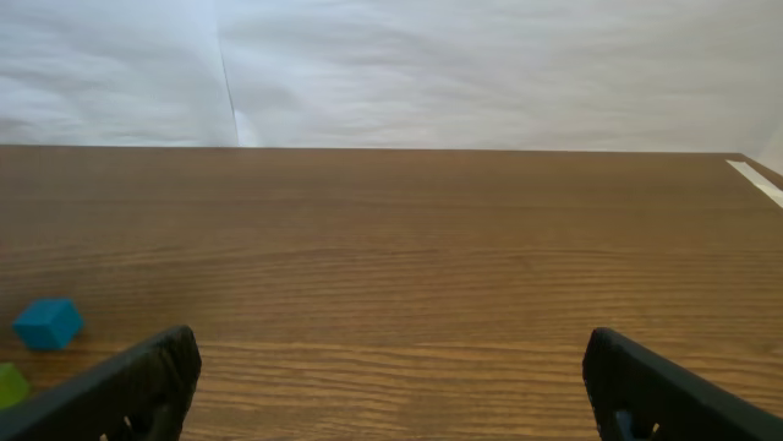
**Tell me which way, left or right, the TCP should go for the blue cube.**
From what I can see, left.

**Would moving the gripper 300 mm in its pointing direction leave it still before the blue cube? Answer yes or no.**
no

